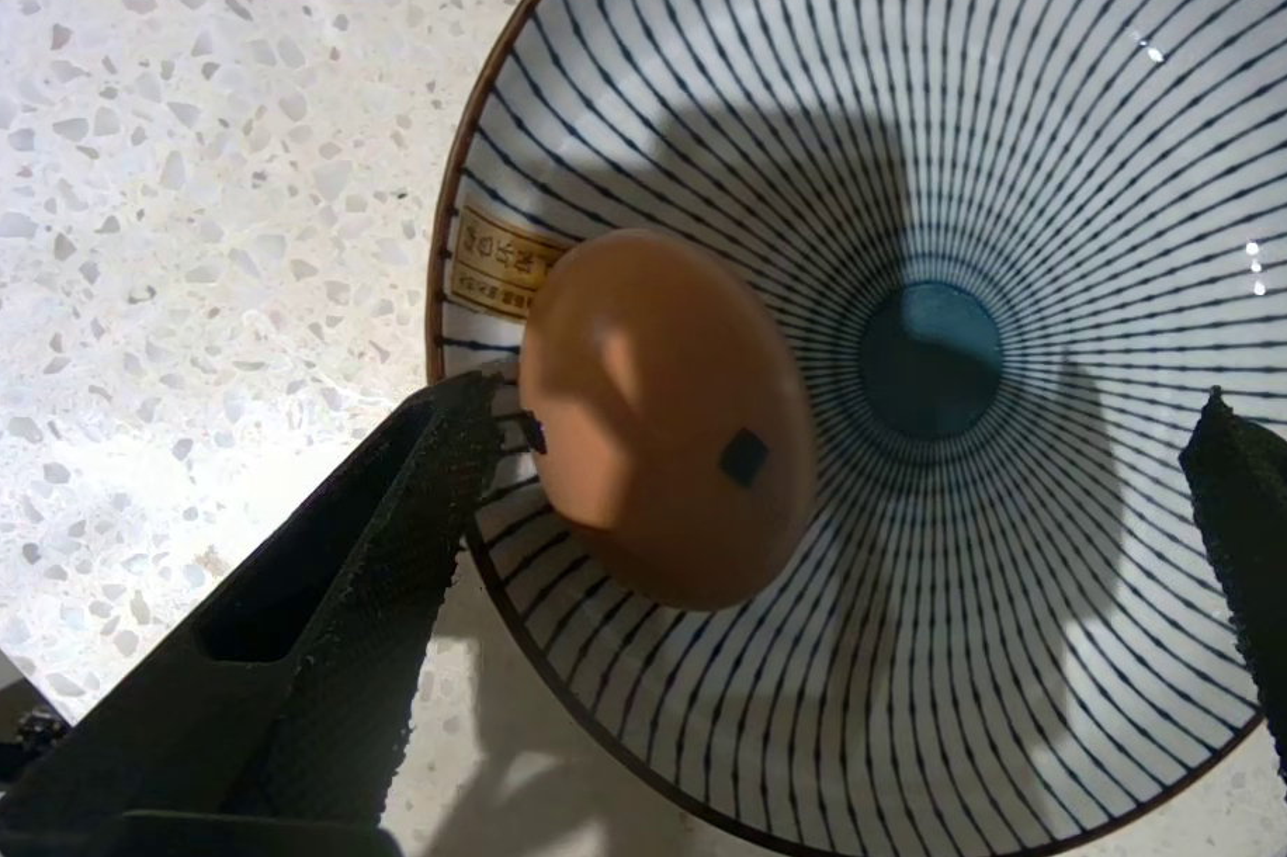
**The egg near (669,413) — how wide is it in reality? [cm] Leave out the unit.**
3.7

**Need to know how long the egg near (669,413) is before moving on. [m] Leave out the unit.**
0.055

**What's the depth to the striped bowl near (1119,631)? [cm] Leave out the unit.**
18.0

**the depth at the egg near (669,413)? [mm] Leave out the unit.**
117

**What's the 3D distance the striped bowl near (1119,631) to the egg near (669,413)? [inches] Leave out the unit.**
4.4

